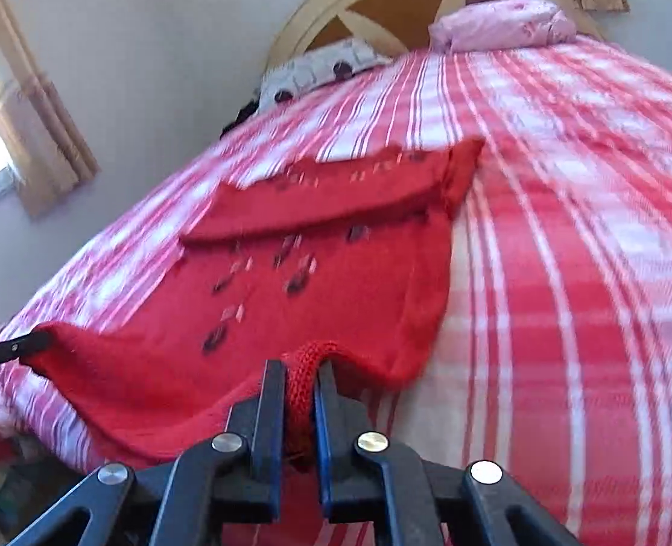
> how far away is the spot at pixel (276, 207) from the camera in this shot
Measure in cm.
Approximately 47.5 cm
> The spot at pixel (477, 107) farther than the spot at pixel (491, 124) by (cm)?
Approximately 9.3 cm
> Need depth of the spot at pixel (297, 329) from the camera. Measure in cm.
Approximately 28.2 cm
> how much further is the spot at pixel (120, 110) than the spot at pixel (359, 46) from the cam
Measure in cm.
Approximately 24.6 cm
